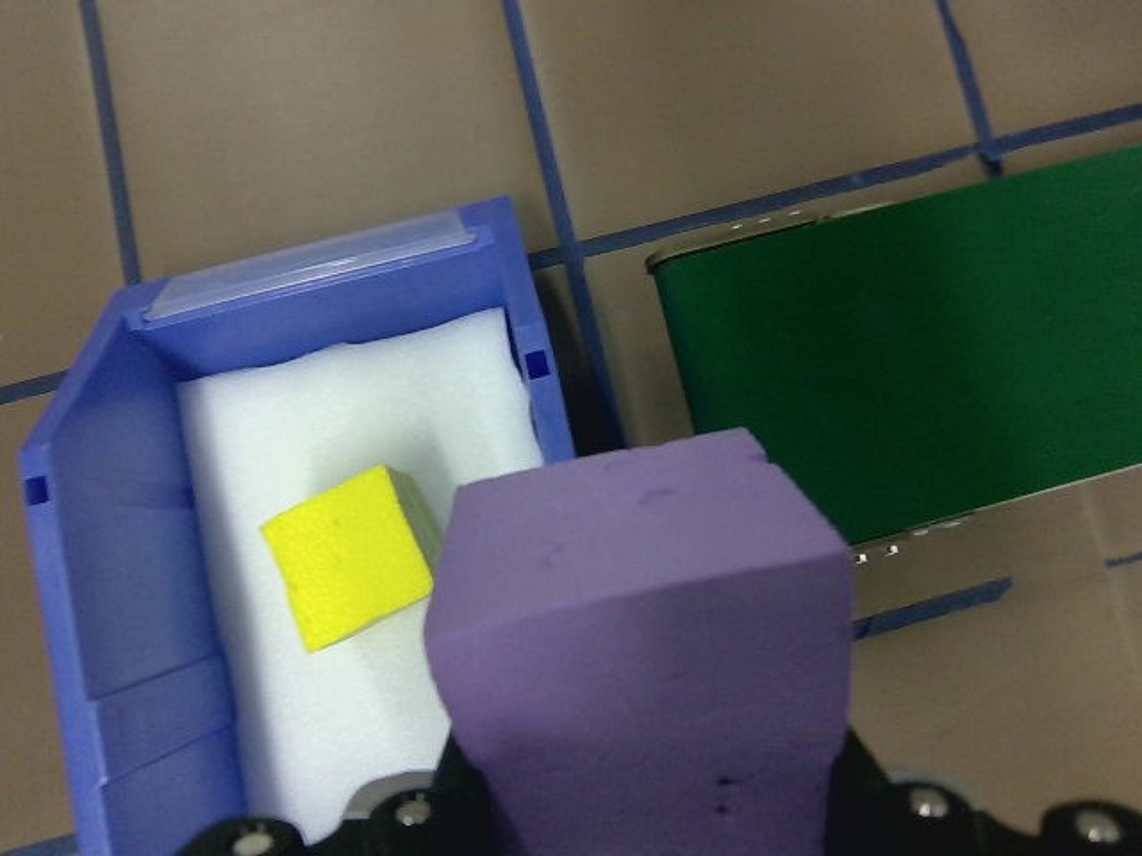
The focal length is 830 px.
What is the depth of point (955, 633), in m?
0.422
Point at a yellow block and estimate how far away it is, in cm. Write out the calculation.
Location: (350, 553)
Endpoints: (325, 493), (385, 615)
Span in the image = √((385 - 325)² + (615 - 493)²) = 136 px
Physical span ≈ 5.7 cm
Depth = focal length · physical span / span in the image = 830 · 5.7 / 136 = 34.8 cm
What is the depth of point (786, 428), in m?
0.367
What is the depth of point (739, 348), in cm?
37.2
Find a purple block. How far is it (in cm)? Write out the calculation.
Location: (639, 632)
Endpoints: (427, 642), (850, 642)
Span in the image = 850 - 427 = 423 px
Physical span ≈ 5.7 cm
Depth = focal length · physical span / span in the image = 830 · 5.7 / 423 = 11.2 cm
